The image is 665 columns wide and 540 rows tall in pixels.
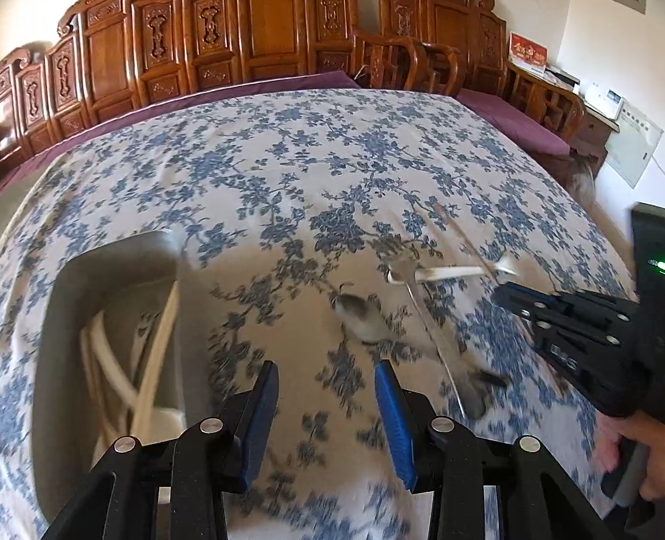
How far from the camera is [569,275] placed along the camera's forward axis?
264mm

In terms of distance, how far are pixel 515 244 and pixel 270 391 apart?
0.298 metres

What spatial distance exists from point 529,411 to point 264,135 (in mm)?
461

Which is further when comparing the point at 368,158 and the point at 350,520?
the point at 368,158

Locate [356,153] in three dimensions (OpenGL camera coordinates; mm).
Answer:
(32, 157, -380)

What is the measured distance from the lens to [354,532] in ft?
0.403

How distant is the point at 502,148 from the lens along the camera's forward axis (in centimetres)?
45.7

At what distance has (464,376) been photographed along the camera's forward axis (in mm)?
190

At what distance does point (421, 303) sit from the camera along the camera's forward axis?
0.230 meters

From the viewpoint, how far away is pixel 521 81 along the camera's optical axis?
3.389 ft

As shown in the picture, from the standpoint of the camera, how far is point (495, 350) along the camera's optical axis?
0.205 metres

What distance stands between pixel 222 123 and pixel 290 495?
51.6cm

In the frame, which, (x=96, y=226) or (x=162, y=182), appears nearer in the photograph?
(x=96, y=226)

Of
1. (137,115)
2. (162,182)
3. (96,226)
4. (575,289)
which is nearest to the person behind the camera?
(575,289)

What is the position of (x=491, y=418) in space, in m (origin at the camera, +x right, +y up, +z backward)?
(0.112, -0.101, -0.170)

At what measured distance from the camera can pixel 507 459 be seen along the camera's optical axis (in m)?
0.062

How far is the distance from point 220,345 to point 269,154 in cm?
26.9

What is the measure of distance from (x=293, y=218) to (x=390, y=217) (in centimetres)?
9.7

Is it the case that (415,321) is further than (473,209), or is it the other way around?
(473,209)

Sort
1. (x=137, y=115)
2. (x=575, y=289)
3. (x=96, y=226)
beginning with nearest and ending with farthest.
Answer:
1. (x=575, y=289)
2. (x=96, y=226)
3. (x=137, y=115)

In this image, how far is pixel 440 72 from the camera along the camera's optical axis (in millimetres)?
761

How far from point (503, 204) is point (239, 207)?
31.7 cm

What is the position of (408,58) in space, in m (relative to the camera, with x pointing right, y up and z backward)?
(0.226, 0.639, -0.711)
